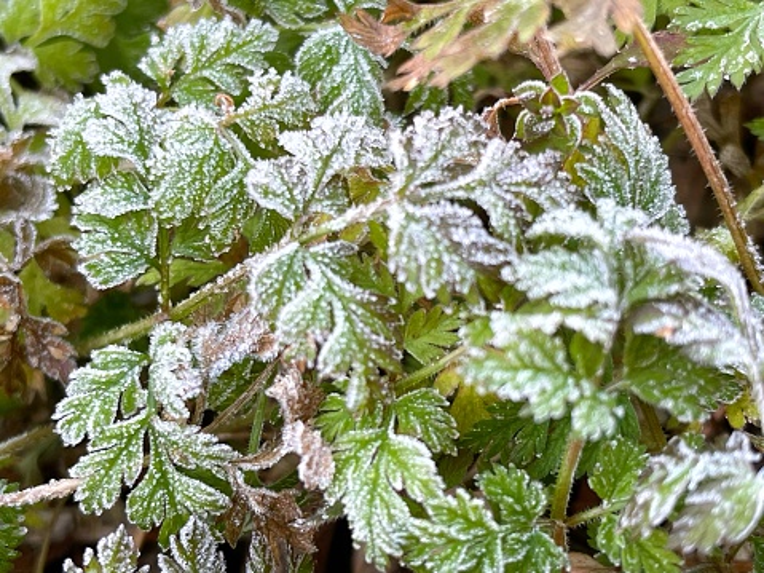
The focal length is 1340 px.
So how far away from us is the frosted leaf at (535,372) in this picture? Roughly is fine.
Depth: 8 in.
